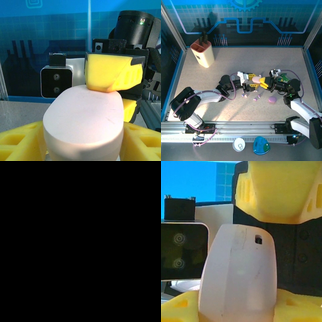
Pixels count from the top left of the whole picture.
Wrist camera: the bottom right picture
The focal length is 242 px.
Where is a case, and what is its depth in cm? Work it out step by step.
Position in the image: (238, 281)
Edges: (200, 285), (276, 291)
Apparent span = √((276 - 200)² + (291 - 285)²) = 76 px
Actual span ≈ 2.7 cm
Depth = focal length × actual span / apparent span = 242 × 2.7 / 76 = 8.6 cm
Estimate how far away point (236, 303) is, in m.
0.077
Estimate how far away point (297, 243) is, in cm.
16.4
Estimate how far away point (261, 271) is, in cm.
8.4
